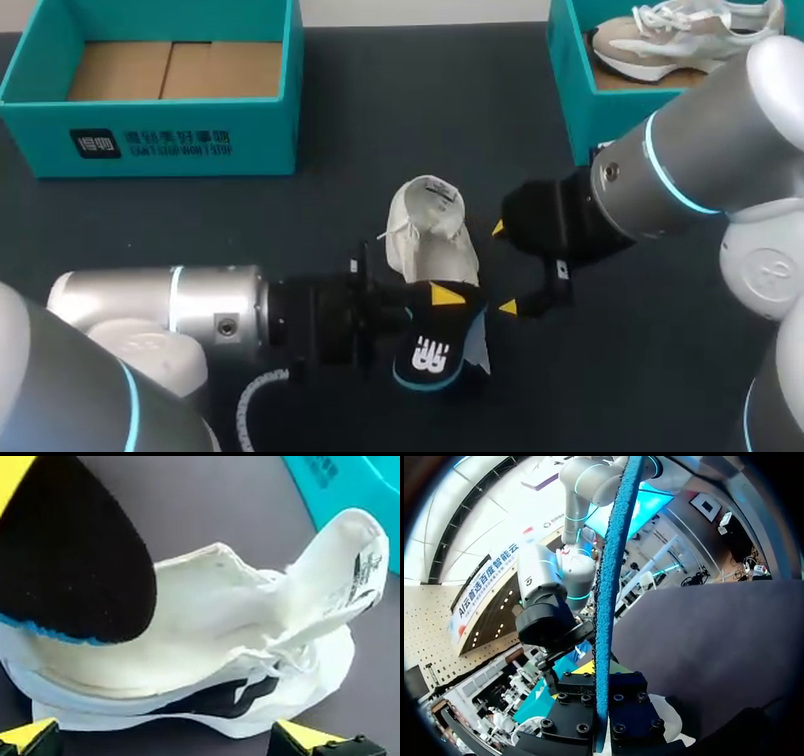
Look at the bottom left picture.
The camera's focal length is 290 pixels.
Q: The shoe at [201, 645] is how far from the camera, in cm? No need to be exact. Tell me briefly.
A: The shoe at [201, 645] sits 18 cm from the camera.
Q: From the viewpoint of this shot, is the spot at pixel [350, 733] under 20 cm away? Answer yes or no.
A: No.
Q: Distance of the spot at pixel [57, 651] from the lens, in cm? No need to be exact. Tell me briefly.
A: The z-distance from the camera to the spot at pixel [57, 651] is 13 cm.
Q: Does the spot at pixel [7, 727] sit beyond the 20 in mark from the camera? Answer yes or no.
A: No.
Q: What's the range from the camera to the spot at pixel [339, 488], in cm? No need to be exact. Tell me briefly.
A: The camera sees the spot at pixel [339, 488] at a depth of 37 cm.
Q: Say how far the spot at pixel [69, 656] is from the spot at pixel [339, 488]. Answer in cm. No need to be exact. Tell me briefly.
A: From the spot at pixel [69, 656] to the spot at pixel [339, 488] it is 41 cm.
